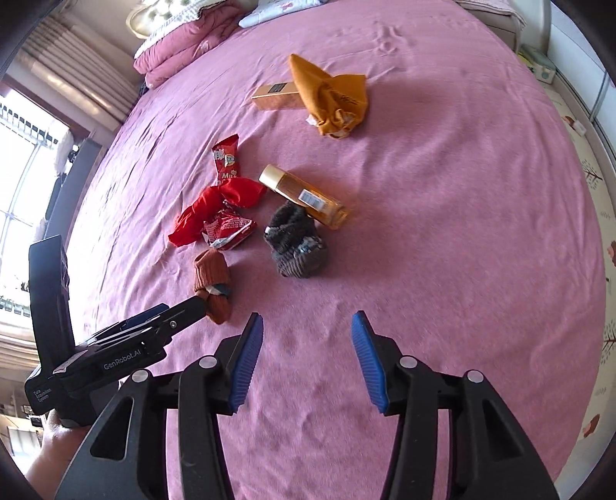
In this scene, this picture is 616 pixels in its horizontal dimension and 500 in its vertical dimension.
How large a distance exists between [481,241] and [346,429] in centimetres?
23.0

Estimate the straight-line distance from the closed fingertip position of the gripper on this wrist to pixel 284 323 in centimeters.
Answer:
12.4

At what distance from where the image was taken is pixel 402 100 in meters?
0.264

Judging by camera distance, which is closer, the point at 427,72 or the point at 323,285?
the point at 323,285

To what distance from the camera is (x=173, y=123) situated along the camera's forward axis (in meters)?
0.550

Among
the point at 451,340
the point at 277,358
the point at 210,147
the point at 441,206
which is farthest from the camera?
the point at 210,147

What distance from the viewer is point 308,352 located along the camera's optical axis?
0.742 feet

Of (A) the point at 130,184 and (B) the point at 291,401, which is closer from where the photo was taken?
(B) the point at 291,401

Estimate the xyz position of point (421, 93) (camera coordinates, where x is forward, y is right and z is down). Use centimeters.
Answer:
(25.6, 17.1, -24.5)

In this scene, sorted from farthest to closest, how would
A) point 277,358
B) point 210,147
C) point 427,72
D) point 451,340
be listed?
point 210,147 > point 427,72 > point 277,358 > point 451,340

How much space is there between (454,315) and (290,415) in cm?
19.4

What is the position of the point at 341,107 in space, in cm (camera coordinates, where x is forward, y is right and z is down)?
(24.9, 4.4, -18.8)

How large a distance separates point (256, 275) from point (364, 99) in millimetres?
274

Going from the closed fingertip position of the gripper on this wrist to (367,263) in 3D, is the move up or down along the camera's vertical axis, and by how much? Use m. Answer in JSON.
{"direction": "up", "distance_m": 0.031}

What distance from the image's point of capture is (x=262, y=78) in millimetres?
425

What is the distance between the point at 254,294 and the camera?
27.1 cm

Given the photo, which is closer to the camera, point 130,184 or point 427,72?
point 427,72

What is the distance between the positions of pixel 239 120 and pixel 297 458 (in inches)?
21.41

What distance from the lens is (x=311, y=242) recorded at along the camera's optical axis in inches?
8.55

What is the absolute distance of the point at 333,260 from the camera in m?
0.244

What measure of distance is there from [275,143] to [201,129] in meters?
0.258

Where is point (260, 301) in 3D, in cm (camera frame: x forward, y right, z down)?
(26.4, -5.2, 4.9)

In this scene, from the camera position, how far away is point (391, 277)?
21.6 centimetres

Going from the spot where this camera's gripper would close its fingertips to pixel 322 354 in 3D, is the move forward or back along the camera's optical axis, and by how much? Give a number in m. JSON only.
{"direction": "forward", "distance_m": 0.091}

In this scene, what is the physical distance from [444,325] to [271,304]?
0.596ft

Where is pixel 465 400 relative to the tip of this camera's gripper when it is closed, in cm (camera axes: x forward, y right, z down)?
(-7.4, 5.2, 1.1)

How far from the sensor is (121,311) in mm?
384
